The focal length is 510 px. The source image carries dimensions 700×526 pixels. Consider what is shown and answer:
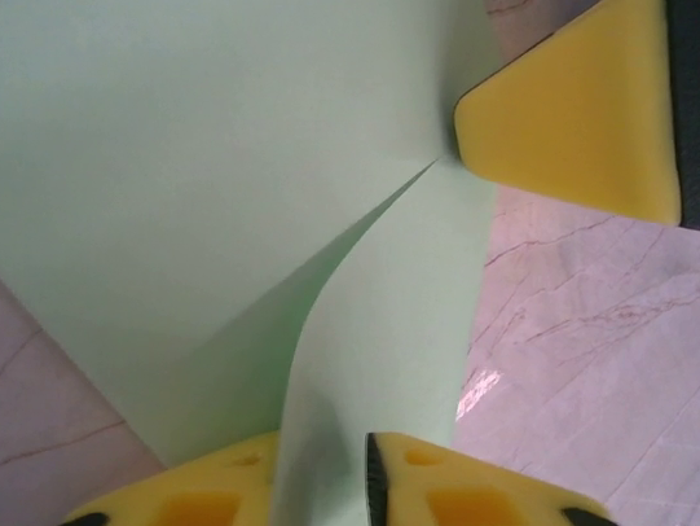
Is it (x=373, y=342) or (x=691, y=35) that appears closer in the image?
(x=691, y=35)

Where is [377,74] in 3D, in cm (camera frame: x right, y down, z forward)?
(0.5, -3.4, 9.3)

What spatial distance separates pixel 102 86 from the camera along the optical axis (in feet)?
0.227

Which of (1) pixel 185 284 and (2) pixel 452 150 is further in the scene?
(2) pixel 452 150

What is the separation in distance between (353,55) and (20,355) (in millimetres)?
71

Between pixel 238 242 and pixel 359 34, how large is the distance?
0.140ft

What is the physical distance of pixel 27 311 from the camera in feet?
0.222

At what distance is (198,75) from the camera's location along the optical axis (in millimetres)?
76

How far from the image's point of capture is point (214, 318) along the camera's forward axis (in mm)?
82

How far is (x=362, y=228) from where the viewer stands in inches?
3.76

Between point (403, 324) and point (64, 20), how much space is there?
2.98 inches

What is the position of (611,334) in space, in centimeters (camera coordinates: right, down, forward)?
(7.4, 2.0, 14.5)

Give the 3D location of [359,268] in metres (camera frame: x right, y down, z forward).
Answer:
(0.002, 0.001, 0.095)

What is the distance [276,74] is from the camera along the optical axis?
83 mm

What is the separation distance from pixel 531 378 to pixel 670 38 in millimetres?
84

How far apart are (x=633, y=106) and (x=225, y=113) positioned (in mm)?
59

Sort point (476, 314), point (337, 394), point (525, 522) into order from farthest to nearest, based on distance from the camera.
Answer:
1. point (476, 314)
2. point (337, 394)
3. point (525, 522)

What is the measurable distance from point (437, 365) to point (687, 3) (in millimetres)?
74

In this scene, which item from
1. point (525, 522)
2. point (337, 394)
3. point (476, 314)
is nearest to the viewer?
point (525, 522)

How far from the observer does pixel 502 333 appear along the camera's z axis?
0.121 m

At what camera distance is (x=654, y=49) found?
0.069 meters

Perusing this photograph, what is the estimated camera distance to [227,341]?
8.4 cm
